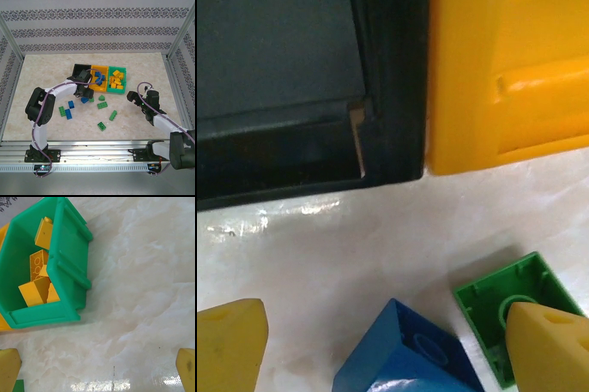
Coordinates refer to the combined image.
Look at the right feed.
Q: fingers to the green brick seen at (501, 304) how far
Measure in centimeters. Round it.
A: I'd put it at 4 cm.
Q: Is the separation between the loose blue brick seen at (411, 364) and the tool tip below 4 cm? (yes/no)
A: yes
